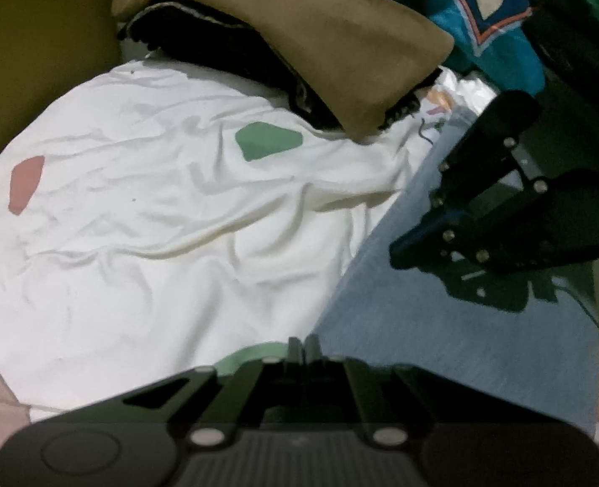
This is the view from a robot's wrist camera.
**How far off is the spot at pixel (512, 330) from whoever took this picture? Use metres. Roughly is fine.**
Depth: 0.17 m.

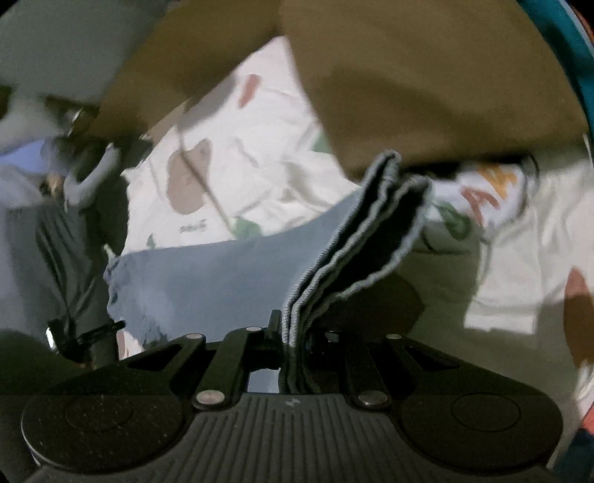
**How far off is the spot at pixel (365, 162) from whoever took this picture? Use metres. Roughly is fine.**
Depth: 0.25 m.

